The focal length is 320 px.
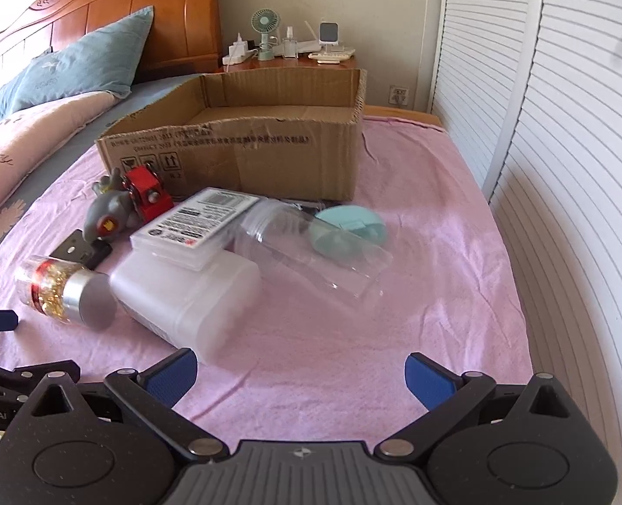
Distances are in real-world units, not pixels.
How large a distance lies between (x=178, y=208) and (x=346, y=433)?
18.0 cm

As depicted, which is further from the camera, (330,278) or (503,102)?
(503,102)

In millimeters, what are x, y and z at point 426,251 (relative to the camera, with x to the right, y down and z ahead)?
(92, -2, 246)

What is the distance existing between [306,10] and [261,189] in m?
1.186

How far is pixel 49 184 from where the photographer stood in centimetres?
52.8

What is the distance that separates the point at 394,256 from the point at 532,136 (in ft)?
1.450

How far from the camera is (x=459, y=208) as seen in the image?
11.00 inches

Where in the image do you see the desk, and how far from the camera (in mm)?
(421, 284), 222 mm

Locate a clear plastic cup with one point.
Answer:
(317, 258)

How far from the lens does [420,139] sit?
393mm

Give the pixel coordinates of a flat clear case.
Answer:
[194, 227]

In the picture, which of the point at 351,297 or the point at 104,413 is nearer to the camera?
the point at 104,413

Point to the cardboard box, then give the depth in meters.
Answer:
[244, 154], 0.256 meters

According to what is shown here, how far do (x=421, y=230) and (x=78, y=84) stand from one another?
3.971ft

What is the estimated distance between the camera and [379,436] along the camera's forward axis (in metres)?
0.148

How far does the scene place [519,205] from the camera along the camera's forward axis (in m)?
0.505

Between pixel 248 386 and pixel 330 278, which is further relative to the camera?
pixel 330 278

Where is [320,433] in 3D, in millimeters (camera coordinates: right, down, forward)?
(5, 94, 150)

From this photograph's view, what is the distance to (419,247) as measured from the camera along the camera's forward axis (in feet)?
0.816

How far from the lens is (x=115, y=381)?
74mm

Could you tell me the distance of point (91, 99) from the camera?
29.86 inches
